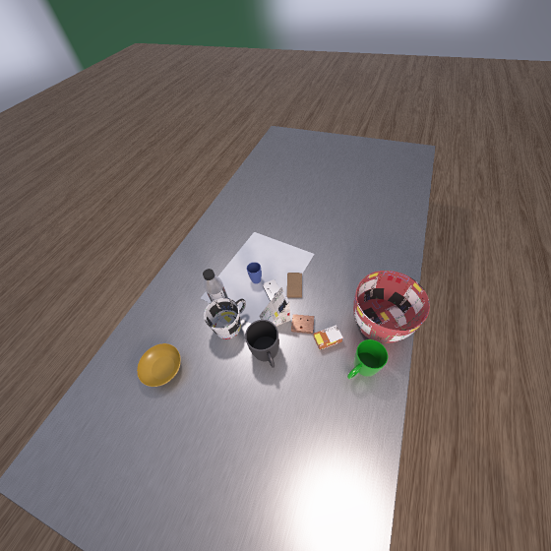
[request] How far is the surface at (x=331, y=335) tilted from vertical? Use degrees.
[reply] 89°.
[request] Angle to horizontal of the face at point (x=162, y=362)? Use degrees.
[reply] 1°.
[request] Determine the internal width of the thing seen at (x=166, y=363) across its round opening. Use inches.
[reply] 4.5 inches.
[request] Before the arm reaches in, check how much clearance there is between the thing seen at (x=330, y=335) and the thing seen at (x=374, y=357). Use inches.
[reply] 2.0 inches.
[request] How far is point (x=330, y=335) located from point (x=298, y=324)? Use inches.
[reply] 3.8 inches.
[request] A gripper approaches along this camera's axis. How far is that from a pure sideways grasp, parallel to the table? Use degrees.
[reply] 54°.
